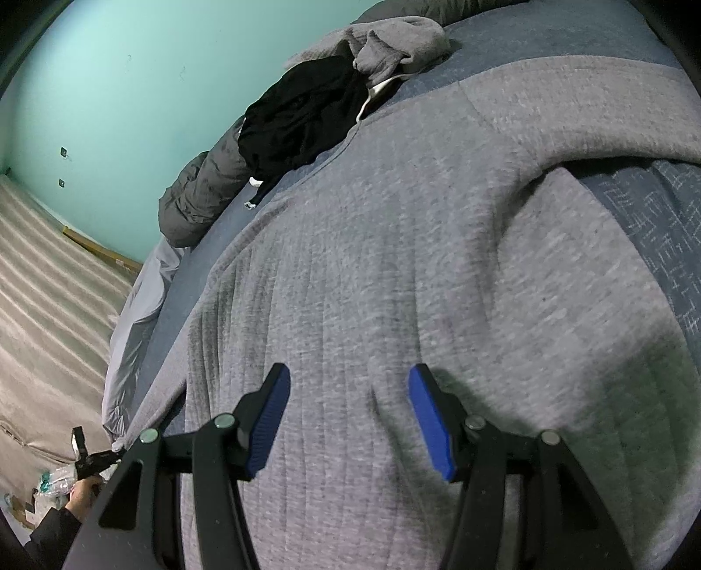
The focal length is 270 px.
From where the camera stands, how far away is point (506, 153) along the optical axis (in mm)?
130

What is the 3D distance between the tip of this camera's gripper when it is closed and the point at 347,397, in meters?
0.027

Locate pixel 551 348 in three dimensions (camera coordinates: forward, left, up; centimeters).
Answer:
(9.0, -8.5, -2.1)

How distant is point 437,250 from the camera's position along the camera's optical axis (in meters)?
0.148

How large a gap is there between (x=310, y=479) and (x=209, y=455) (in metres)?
0.102

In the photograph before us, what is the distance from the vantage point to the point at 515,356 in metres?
0.100

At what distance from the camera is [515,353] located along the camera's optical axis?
10.1cm

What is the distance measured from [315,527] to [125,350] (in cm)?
109.5

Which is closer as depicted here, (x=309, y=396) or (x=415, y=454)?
(x=415, y=454)

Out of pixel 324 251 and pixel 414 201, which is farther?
pixel 324 251

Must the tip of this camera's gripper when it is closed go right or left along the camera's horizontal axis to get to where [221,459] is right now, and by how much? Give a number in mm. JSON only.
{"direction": "left", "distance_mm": 36}

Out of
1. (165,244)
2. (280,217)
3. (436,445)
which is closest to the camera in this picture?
(436,445)

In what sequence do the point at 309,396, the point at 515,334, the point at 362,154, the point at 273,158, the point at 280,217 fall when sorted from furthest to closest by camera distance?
the point at 273,158
the point at 280,217
the point at 362,154
the point at 309,396
the point at 515,334

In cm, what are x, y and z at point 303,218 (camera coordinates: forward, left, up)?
(29.6, 5.2, 9.1)

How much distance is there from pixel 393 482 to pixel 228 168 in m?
0.860

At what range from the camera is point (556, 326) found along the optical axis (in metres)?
0.091

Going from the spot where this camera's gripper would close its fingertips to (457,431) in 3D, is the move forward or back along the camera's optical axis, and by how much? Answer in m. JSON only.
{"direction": "back", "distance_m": 0.057}

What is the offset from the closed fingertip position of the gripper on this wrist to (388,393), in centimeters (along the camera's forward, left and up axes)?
(0.2, -1.9, -1.2)

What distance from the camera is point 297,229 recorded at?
29.2 centimetres

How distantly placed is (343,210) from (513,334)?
187 millimetres

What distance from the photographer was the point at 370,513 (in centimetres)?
10.3

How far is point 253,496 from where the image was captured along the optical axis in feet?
0.512

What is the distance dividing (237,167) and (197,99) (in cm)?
55.6

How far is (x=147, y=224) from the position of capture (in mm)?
1284

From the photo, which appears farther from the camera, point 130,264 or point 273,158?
point 130,264

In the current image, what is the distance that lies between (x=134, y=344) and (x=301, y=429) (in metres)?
1.071

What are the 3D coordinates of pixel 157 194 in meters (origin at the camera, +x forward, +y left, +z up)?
(1.130, 1.063, 0.577)
